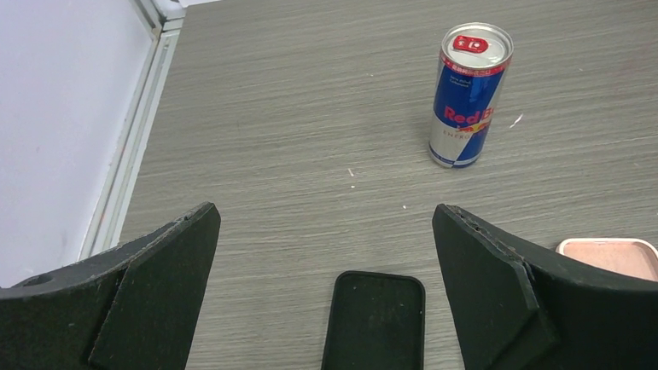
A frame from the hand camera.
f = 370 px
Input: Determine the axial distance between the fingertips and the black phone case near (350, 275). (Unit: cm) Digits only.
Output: 5.1
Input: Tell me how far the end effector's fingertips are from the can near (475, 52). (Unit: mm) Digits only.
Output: 191
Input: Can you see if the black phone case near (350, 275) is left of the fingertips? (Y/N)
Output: N
